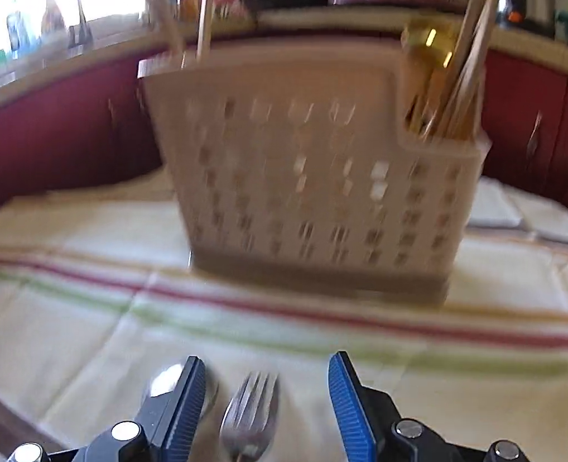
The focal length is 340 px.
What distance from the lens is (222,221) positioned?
0.212m

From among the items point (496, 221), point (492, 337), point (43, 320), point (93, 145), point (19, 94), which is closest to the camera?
point (492, 337)

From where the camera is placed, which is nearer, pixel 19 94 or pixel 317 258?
pixel 317 258

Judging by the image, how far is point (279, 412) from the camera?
0.497 feet

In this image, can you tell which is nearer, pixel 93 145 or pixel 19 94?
pixel 19 94

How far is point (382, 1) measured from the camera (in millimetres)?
627

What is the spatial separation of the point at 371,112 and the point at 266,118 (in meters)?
0.050

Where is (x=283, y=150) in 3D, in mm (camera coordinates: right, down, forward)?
(0, -40, 169)

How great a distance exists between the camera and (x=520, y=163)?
0.476m

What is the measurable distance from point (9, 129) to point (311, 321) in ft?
2.139

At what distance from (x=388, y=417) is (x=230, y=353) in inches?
4.92

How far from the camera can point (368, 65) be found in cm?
13.1

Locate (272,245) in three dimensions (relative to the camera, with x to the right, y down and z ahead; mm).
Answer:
(-7, 9, 209)

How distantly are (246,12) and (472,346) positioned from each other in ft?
3.724

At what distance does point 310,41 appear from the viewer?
2.310 ft

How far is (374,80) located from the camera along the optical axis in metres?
0.135

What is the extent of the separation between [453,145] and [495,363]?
4.93 inches

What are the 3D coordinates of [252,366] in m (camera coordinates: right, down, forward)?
(-0.017, 0.074, 0.177)

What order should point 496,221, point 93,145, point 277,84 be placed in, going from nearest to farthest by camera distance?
point 277,84
point 496,221
point 93,145

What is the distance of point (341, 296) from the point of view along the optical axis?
0.214 meters

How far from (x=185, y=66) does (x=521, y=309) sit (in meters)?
0.255

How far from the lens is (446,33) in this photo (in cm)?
16.9

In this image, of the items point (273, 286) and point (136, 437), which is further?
point (273, 286)
